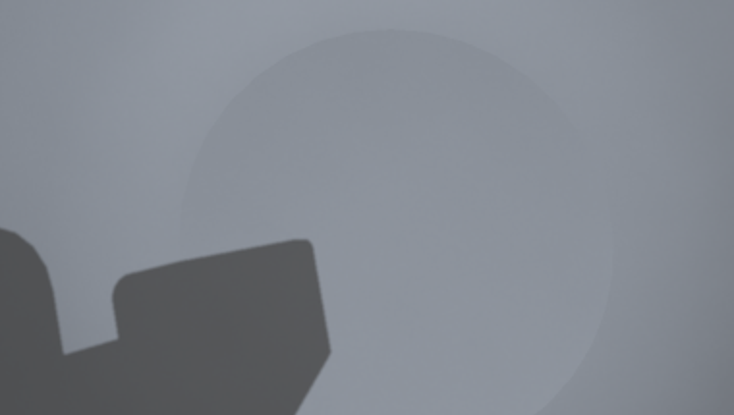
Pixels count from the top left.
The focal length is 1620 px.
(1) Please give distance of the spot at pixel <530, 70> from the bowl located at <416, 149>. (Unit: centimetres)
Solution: Close to 2.5 cm.
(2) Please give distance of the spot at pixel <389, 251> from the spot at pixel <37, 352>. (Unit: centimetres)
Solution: Close to 6.1 cm.
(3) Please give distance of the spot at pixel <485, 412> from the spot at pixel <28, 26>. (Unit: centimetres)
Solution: Close to 9.8 cm.
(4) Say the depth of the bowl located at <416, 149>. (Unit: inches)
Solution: It's 11.0 in away.
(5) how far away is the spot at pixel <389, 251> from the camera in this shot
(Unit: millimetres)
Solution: Depth: 275 mm.
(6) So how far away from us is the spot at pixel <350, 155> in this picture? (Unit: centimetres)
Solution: 27.8 cm, roughly.
